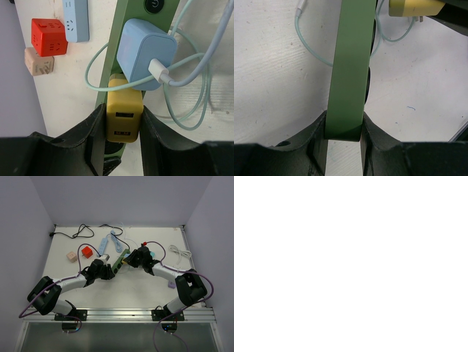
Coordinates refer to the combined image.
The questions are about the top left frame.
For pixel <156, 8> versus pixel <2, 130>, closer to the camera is pixel <156, 8>.
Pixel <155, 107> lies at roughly 24 cm from the camera.
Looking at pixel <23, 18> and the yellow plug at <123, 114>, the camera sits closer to the yellow plug at <123, 114>.
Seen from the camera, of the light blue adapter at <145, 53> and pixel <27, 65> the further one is pixel <27, 65>.
